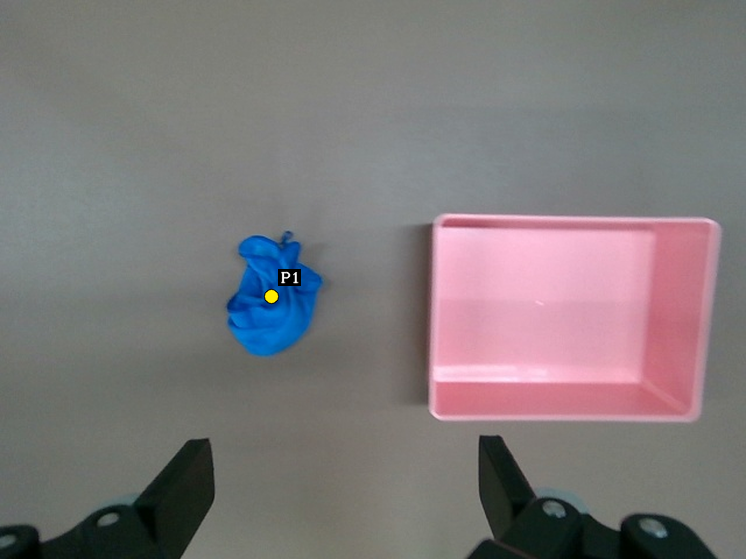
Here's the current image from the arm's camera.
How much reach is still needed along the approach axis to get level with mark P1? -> 16.6 inches
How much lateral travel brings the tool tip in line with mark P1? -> left by 4.7 inches
